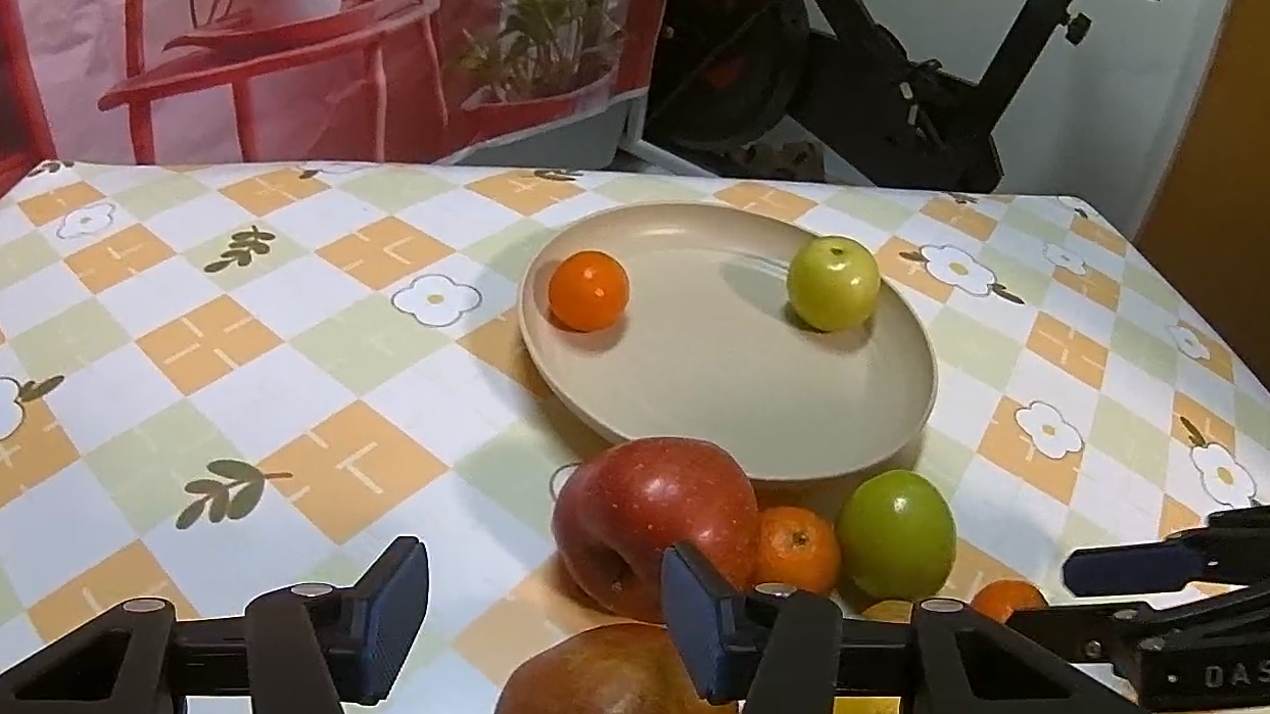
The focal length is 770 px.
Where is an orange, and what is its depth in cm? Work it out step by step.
Pixel: (586, 296)
Edge pixels: (588, 250), (588, 331)
Apparent size = 331 - 250 = 81 px
Actual size ~ 3.7 cm
Depth = focal length * actual size / apparent size = 770 * 3.7 / 81 = 35.2 cm
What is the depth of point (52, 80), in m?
0.60
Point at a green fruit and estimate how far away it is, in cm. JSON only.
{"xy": [899, 540], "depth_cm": 23.7}
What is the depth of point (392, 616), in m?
0.12
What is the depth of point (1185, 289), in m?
0.67
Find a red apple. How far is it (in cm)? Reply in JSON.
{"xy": [638, 498], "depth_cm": 22.3}
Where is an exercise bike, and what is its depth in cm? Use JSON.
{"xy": [740, 60], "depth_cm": 129.5}
